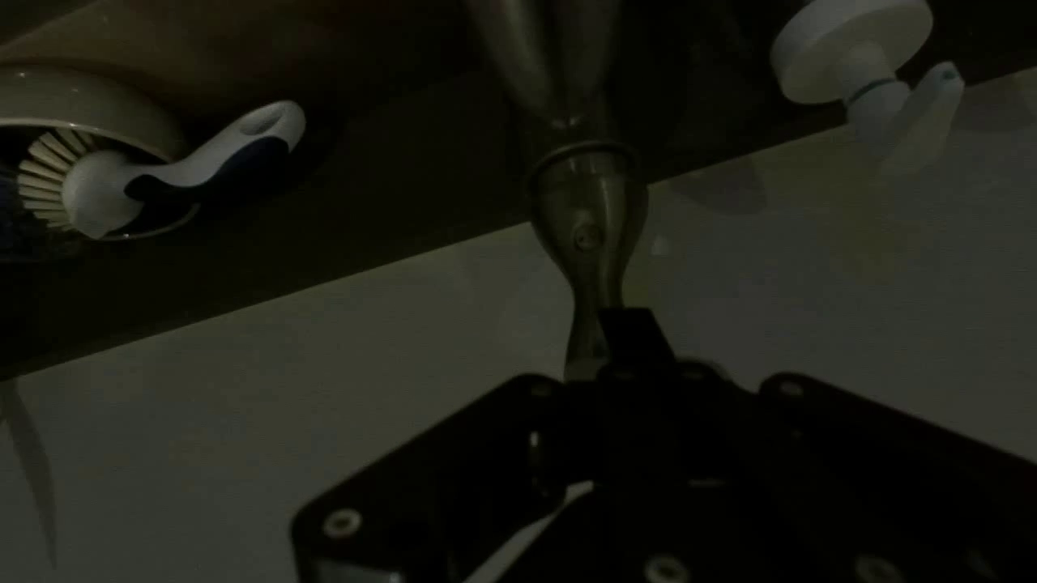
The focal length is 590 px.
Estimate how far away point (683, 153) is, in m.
0.336
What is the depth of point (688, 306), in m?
0.327
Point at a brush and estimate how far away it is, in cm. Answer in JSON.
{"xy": [84, 189], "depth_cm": 32.6}
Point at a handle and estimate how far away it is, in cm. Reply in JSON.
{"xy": [249, 148], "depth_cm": 33.4}
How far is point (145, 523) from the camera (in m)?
0.387
